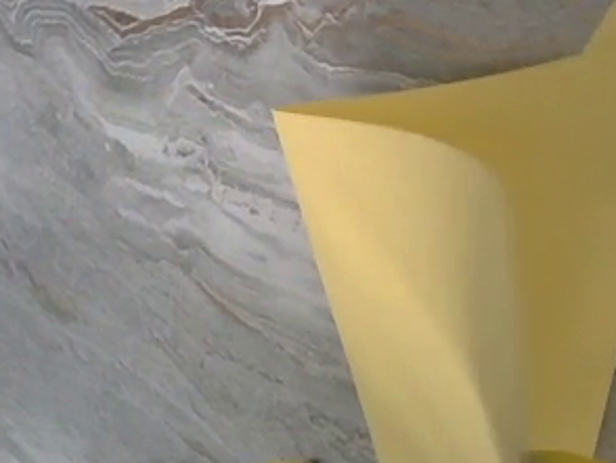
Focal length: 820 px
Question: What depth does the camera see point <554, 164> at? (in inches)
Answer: 5.2 in

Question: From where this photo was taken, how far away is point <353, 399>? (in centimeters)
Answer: 20.1 cm

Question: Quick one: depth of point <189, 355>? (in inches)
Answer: 9.7 in

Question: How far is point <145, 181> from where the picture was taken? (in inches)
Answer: 9.3 in

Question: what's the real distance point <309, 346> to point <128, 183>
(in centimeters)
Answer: 7.5 cm

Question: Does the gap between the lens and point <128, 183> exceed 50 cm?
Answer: no

